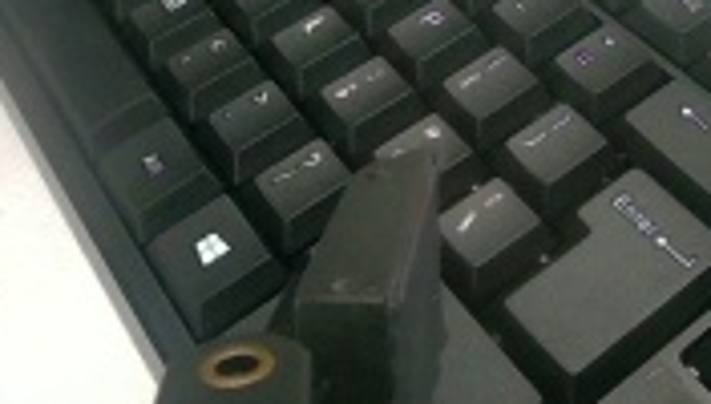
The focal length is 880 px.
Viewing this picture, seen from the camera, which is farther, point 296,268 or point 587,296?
point 296,268

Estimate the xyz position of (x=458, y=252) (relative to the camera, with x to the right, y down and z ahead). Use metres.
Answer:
(0.017, 0.008, 0.141)

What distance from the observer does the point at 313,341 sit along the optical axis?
0.077m

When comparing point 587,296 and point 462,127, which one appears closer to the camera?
point 587,296

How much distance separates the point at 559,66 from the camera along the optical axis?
0.156 meters

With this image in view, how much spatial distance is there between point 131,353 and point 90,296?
0.016 meters

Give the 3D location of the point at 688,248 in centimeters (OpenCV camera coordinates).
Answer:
(5.2, 0.7, 13.1)

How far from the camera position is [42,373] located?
0.558ft

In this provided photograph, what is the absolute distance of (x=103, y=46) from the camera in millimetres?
190

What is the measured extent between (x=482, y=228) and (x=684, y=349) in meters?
0.037

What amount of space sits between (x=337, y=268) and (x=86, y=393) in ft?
0.330

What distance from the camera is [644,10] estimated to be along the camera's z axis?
0.161 meters

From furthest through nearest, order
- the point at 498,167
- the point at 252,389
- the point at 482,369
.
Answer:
the point at 498,167 → the point at 482,369 → the point at 252,389

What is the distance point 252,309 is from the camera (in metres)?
0.152

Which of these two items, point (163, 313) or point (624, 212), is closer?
point (624, 212)

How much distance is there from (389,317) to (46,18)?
151 mm

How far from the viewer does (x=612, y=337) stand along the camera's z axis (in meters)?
0.126

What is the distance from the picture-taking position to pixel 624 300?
5.08 inches

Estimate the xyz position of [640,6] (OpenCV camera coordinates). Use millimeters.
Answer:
(55, -38, 162)

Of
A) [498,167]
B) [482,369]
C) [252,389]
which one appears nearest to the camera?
[252,389]

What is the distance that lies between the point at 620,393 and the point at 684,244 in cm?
2.6

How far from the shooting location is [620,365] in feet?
0.418

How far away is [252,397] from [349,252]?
0.059ft
